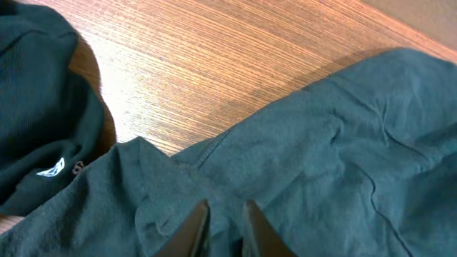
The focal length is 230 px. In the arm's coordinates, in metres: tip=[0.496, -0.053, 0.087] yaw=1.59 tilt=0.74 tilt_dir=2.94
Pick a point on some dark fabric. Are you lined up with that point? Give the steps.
Dark fabric: at (51, 108)
Going straight down, the gripper lands at: (203, 201)
Error right in the picture ≈ -0.106 m
Error up in the picture ≈ 0.059 m
Picture right, in the arm's axes = (cos(yaw), sin(yaw)) = (cos(1.59), sin(1.59)) = (-0.019, 1.000)
Picture up, in the arm's axes = (-sin(yaw), cos(yaw)) = (-1.000, -0.019)
Move = error right × picture right + error up × picture up = -0.106 × (-0.019, 1.000) + 0.059 × (-1.000, -0.019) = (-0.057, -0.107) m
Target = tip + move = (0.496, -0.053) + (-0.057, -0.107) = (0.439, -0.160) m
Length of the move = √((-0.057)² + (-0.107)²) = 0.121 m
Lined up (within 0.02 m)? 0.121 ≥ 0.02, so no
